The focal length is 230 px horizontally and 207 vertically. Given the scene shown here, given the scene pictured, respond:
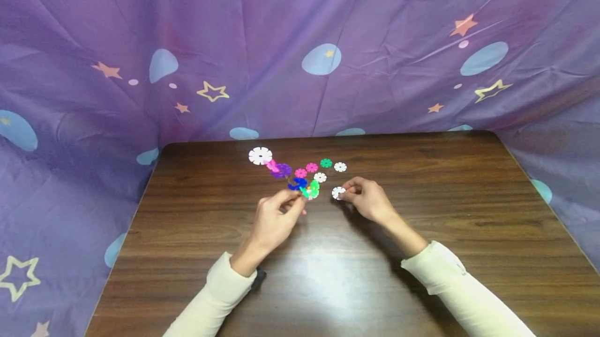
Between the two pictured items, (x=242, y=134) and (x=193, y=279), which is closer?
(x=193, y=279)

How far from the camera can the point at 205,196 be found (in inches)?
23.71

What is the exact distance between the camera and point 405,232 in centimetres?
39.1

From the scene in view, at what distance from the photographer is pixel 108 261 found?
498mm

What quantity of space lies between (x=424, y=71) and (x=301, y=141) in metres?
0.36

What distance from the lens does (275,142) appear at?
71.9 centimetres

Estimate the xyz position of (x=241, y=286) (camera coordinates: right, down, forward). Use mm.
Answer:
(-82, 209, 371)

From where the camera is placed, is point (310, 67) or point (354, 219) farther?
point (354, 219)

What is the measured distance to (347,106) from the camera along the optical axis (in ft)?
1.77

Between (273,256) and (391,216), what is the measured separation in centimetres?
26.7

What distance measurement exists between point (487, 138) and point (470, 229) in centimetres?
34.0

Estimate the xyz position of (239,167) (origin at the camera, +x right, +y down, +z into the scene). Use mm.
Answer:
(-152, -7, 657)

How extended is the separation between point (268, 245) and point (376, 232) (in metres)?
0.28

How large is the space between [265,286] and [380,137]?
542 mm

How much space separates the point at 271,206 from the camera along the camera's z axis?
0.37 metres

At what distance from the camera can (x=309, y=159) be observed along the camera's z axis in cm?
65.5

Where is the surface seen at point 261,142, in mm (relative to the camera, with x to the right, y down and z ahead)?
(-97, -93, 719)

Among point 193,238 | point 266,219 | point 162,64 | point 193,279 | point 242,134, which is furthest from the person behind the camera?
point 242,134

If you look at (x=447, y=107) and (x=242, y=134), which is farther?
(x=242, y=134)

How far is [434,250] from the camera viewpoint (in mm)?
365

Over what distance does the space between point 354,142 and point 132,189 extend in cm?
62.6

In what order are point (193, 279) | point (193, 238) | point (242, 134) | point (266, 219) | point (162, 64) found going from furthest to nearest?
point (242, 134) > point (193, 238) > point (193, 279) > point (162, 64) > point (266, 219)

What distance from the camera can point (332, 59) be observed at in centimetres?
41.9
